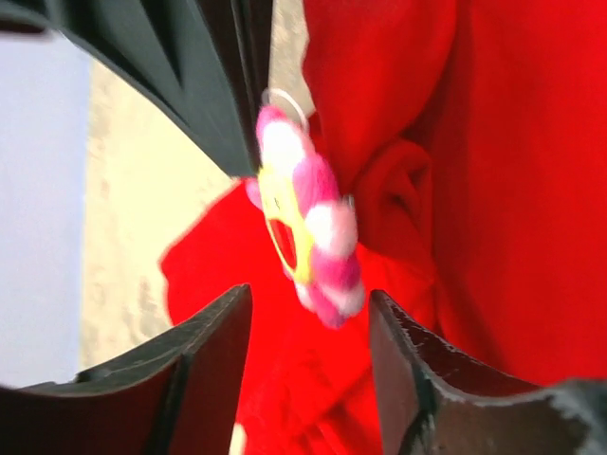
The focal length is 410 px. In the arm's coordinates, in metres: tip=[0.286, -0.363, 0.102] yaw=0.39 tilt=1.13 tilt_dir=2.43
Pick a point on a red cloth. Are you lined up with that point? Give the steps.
Red cloth: at (518, 123)
Where the gripper would land if lowered straight down: (408, 290)
Offset right in the image ≈ 0.048 m
Offset up in the image ≈ 0.075 m
Image right, in the arm's axes = (cos(yaw), sin(yaw)) = (cos(0.39), sin(0.39)) = (0.925, 0.380)
Image up, in the arm's axes = (-sin(yaw), cos(yaw)) = (-0.380, 0.925)
Move = offset right × image right + offset up × image up = 0.048 × (0.925, 0.380) + 0.075 × (-0.380, 0.925) = (0.016, 0.088) m
Target = tip + move = (0.286, -0.363) + (0.016, 0.088) = (0.302, -0.275) m
Distance to move = √(0.016² + 0.088²) = 0.089 m
Lined up (within 0.02 m)? 0.089 ≥ 0.02, so no
